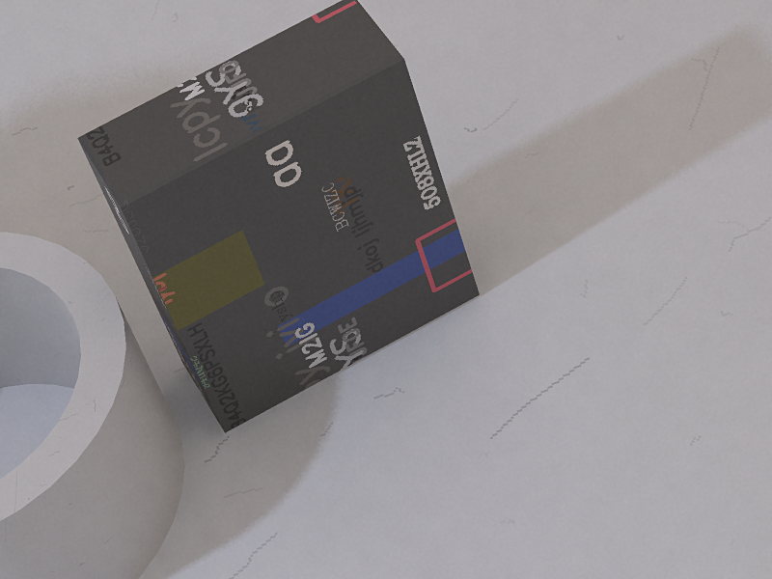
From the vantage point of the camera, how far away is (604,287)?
0.641m

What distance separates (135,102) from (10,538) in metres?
0.186

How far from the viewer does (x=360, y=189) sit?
0.606 metres

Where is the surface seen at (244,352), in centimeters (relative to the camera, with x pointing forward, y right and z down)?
(62.3, -3.5, 1.6)

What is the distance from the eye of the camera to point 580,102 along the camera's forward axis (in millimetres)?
686

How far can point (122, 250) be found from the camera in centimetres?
69.0

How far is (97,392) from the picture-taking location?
1.945 ft

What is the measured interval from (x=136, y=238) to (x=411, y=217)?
73 millimetres

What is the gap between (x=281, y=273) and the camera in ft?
2.007

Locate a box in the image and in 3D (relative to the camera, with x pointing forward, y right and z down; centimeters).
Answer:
(286,210), at (59.9, -2.4, -1.9)

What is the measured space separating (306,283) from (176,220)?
4.6 centimetres

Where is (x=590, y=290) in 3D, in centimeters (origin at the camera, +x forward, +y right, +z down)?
(64.2, 5.2, 0.0)

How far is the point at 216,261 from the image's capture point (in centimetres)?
60.0

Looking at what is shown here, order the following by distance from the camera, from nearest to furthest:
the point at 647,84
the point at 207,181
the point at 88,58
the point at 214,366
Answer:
the point at 207,181
the point at 214,366
the point at 647,84
the point at 88,58

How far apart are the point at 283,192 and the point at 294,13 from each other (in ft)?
0.501

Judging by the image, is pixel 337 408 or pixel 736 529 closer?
pixel 736 529

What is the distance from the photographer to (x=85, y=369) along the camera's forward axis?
0.599 m
